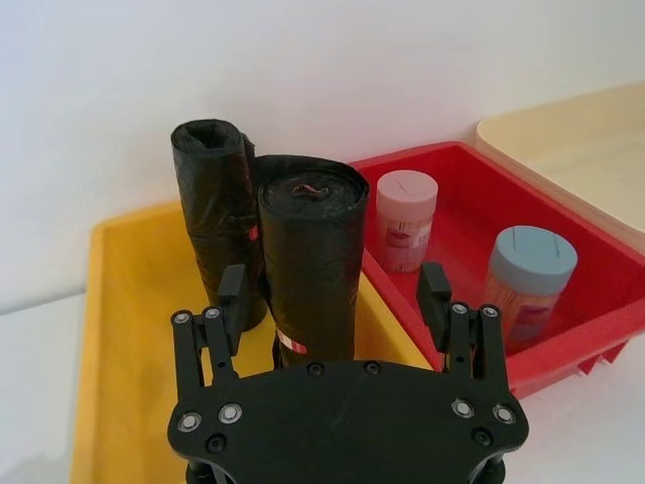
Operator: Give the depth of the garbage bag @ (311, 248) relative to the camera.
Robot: About 17 centimeters.
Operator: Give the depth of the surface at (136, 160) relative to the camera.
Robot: About 34 centimeters.
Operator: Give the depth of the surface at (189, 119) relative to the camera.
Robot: About 34 centimeters.
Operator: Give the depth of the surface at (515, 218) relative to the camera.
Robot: About 38 centimeters.
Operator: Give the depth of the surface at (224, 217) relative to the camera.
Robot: About 26 centimeters.
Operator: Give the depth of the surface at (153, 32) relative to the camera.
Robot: About 29 centimeters.
